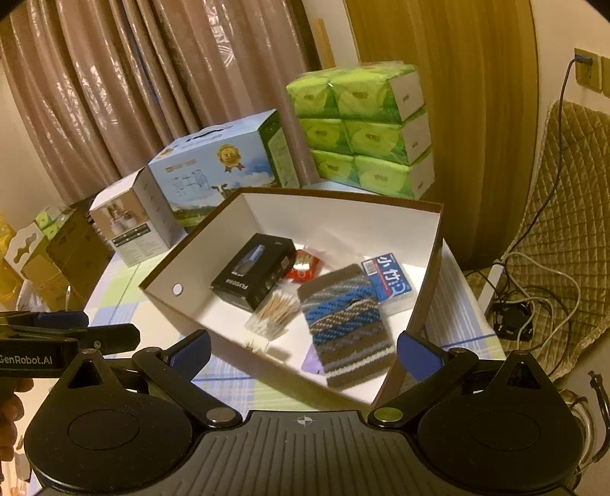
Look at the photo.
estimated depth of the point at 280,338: 37.7 cm
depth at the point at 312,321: 33.4 cm
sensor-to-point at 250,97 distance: 115.7 cm
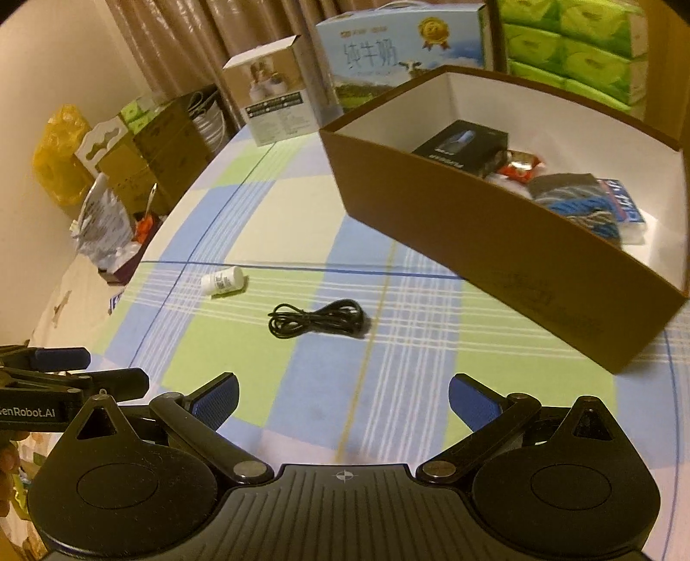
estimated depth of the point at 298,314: 30.0 cm
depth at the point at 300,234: 38.9 cm
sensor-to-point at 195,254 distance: 42.8 cm
